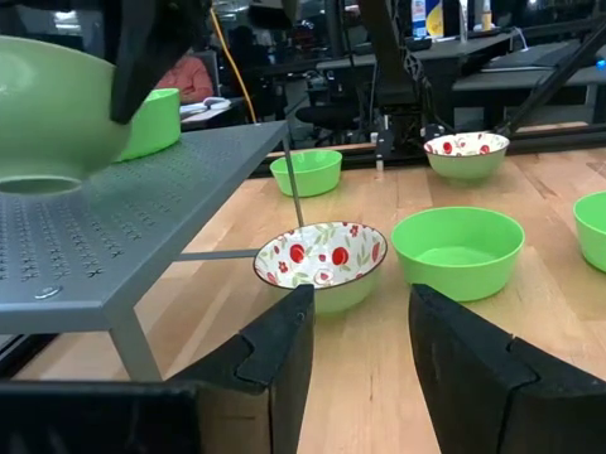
Tool tip moves 430 mm along its heading. Still short of the patterned bowl seen at x=327, y=254 afterwards? (Y/N)
Answer: N
Must the jaws be moved left so they line up with the patterned bowl seen at x=327, y=254? (Y/N)
Answer: Y
